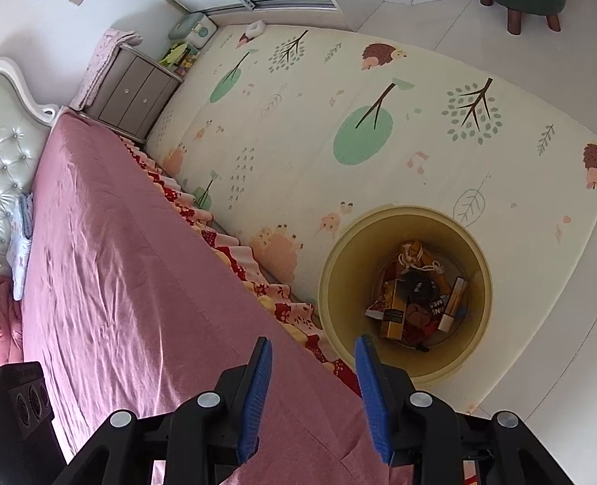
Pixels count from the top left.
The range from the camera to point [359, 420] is 36.1 centimetres.
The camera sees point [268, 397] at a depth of 32.4 centimetres.
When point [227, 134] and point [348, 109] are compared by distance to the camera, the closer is point [348, 109].
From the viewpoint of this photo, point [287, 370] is 39.3 centimetres away.
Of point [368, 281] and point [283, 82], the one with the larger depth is point [283, 82].
